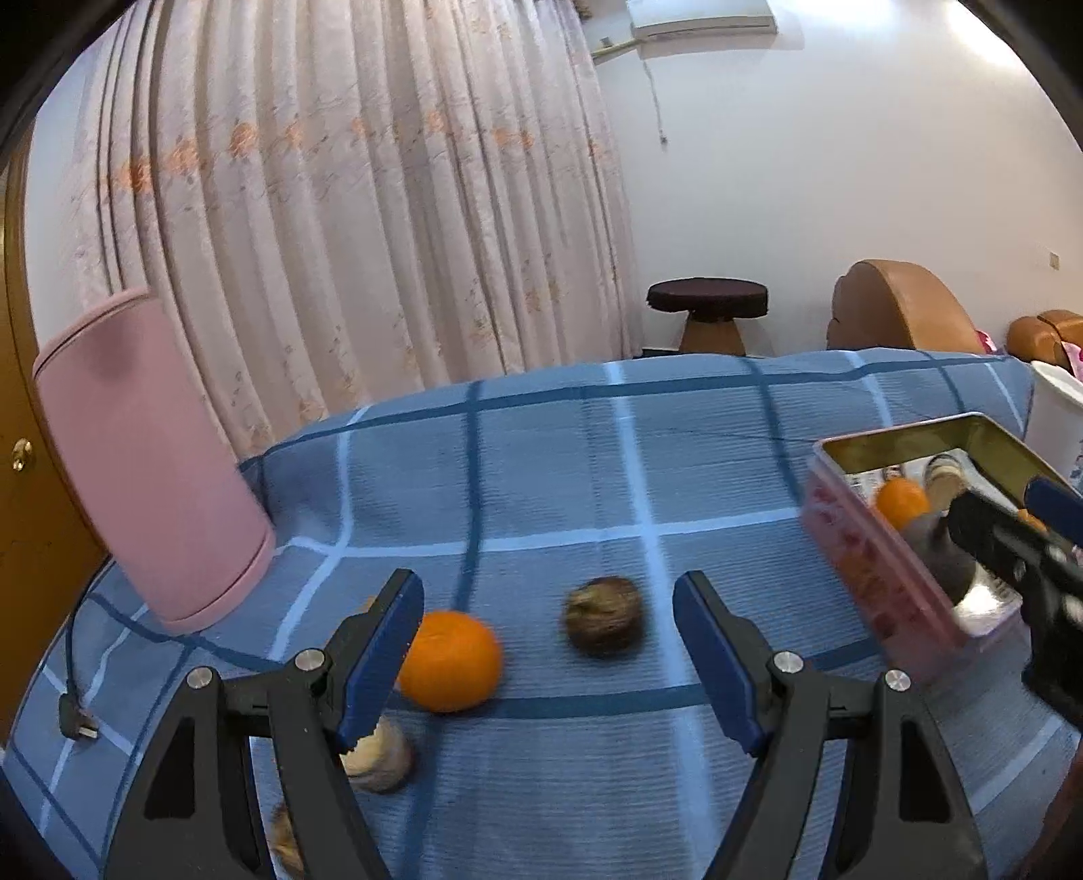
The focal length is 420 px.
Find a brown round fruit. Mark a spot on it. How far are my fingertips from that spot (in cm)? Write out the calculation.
Where the fingertips would meet: at (544, 575), depth ~ 13.1 cm
Brown round fruit: at (604, 623), depth ~ 16.5 cm
Ahead = object depth - fingertip depth = 16.5 - 13.1 = 3.4 cm
Right of the fingertips ~ 2.5 cm
Down from the fingertips ~ 3.1 cm
Distance = sqrt(ahead**2 + right**2 + down**2) = sqrt(3.4**2 + 2.5**2 + 3.1**2) = 5.2 cm
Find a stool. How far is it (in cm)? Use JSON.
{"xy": [708, 315], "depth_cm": 179.5}
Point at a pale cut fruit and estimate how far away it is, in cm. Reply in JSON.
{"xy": [380, 759], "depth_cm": 11.4}
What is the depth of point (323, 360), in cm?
91.0
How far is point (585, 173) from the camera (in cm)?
170.2
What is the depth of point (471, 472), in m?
0.27
